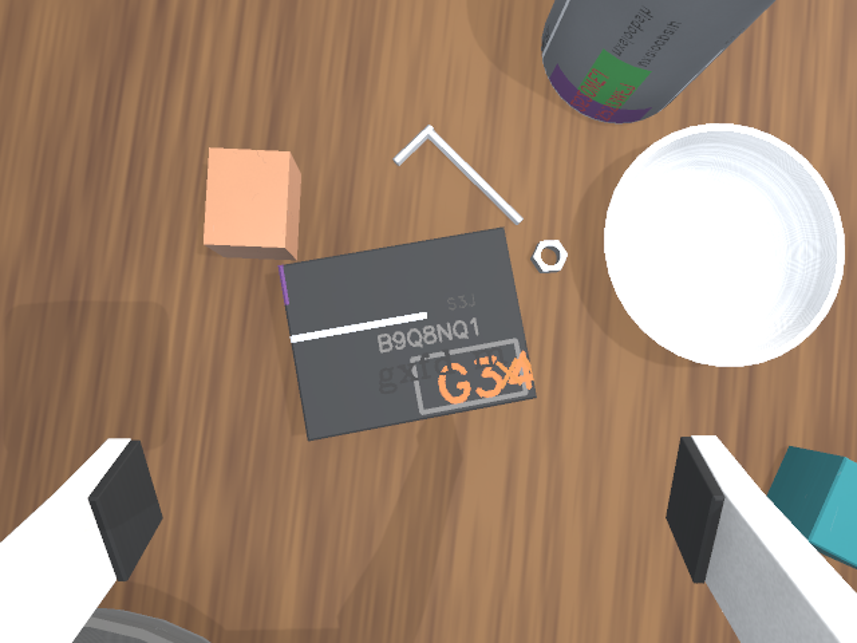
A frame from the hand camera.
[INFO] lateral gap from the gripper to the block at column 252, row 204 (mm; positive means left): 66
[INFO] remaining stroke from fingertips to the hex key at column 461, row 165 (mm): 166
[INFO] fingertip approach offset of the box at column 406, row 332 (mm): 103
[INFO] fingertip approach offset of the nut at column 559, row 253 (mm): 149
[INFO] the hex key at column 461, row 165 L/R of the fingertips: right
[INFO] wrist-cam end effector alignment to the cube at column 820, row 500 (mm; positive means left and up): -149, -78
[INFO] end effector approach distance the block at column 252, row 204 (mm): 127
